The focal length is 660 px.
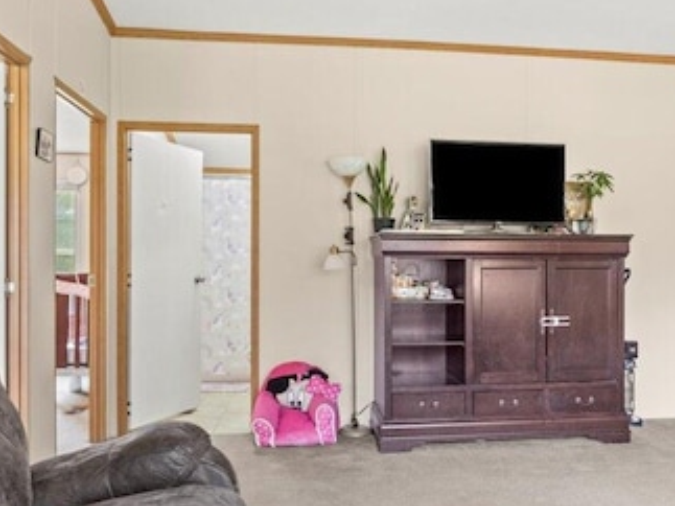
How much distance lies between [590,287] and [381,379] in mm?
1414

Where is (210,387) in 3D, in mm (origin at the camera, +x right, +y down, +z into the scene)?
(-1154, 1252, 6196)

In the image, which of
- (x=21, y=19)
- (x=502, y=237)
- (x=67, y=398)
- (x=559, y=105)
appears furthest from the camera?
(x=67, y=398)

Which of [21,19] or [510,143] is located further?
[510,143]

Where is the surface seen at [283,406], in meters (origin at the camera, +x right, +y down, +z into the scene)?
(-0.32, 0.96, 4.13)

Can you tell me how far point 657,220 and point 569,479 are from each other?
7.42 feet

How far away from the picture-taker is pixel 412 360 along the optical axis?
14.2 feet

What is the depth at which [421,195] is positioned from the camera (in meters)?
4.46

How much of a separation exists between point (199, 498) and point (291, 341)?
267 centimetres

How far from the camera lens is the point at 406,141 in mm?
4492

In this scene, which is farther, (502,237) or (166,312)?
(166,312)

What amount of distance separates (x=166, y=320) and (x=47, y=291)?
1.55 m

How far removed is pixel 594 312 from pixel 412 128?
67.3 inches

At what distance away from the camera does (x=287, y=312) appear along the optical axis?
4409 millimetres

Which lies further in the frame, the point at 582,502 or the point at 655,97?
the point at 655,97

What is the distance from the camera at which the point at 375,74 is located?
4499 millimetres

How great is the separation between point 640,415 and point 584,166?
1.84 metres

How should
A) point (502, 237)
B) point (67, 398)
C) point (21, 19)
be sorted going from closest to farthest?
point (21, 19), point (502, 237), point (67, 398)

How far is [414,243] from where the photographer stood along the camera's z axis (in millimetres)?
3877

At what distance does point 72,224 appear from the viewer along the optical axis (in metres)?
7.23

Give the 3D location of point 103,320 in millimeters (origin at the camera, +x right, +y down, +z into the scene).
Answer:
(-1448, 432, 4279)

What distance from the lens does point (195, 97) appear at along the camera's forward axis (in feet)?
14.6

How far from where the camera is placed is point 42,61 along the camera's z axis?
311 centimetres
